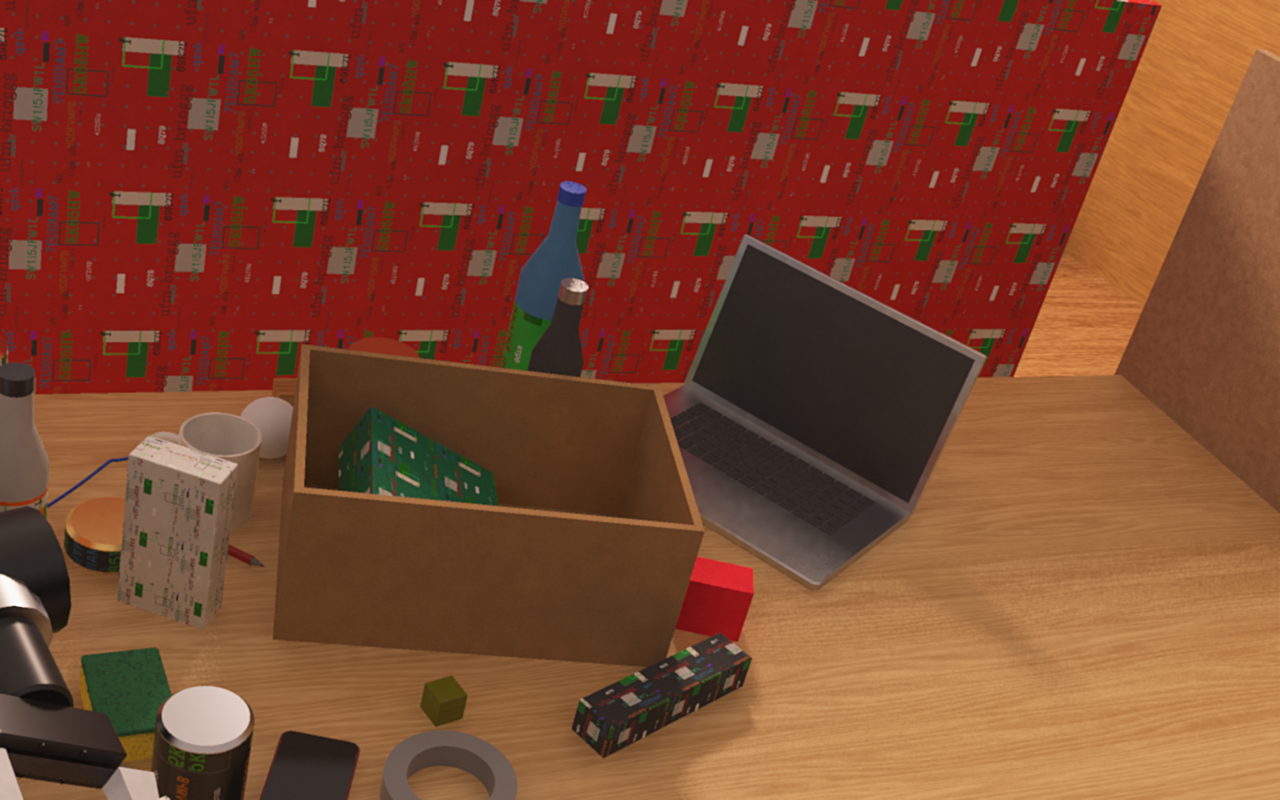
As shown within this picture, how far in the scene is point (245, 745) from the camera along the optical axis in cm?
123.0

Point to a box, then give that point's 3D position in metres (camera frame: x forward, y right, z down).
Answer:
(176, 531), at (1.430, -0.416, 0.118)

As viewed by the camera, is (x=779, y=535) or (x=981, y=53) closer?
(x=779, y=535)

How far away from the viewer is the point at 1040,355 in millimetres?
4349

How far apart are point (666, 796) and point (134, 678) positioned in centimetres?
47.5

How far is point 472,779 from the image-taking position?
1.392 m

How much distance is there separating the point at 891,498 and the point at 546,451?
18.01 inches

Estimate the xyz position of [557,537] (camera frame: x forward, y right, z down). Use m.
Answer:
(1.474, -0.076, 0.127)

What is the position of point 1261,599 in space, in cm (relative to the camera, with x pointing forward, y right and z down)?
(195.2, 76.2, 24.5)

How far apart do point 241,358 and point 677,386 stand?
57.1 cm

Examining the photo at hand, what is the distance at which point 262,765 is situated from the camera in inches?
53.17

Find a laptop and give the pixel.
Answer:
(813,415)

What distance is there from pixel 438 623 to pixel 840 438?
647 millimetres

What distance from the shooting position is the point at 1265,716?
1.743 meters

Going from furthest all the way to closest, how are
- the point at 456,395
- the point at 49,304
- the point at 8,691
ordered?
the point at 49,304
the point at 456,395
the point at 8,691

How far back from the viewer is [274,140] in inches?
75.98

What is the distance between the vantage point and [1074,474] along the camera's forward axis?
6.943 ft

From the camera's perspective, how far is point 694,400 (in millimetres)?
2030

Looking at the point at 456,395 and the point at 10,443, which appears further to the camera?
the point at 456,395
